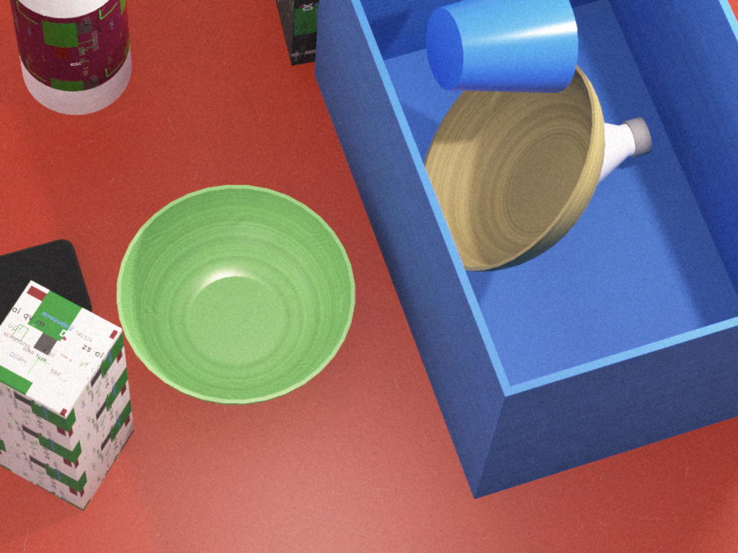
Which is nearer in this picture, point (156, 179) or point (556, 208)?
point (556, 208)

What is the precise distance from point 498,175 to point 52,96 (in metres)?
0.360

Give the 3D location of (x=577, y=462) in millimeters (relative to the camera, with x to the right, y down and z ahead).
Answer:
(157, 141, 1758)

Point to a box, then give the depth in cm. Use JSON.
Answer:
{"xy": [62, 395], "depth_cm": 155.1}

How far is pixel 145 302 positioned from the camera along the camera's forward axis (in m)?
1.779

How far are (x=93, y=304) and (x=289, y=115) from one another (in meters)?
0.225

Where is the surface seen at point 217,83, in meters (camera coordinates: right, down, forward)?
(-0.123, -0.156, 1.883)

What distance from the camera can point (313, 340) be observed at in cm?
177.9

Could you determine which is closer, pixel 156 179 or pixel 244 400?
pixel 244 400

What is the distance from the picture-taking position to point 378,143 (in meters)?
1.719

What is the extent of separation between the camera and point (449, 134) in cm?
178.7

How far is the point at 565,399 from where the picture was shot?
1.602 m

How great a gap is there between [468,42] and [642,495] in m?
0.377

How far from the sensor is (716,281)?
1.833m

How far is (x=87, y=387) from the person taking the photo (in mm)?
1563

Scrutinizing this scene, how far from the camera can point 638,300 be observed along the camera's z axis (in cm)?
182.3

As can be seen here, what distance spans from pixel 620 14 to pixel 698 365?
0.391m
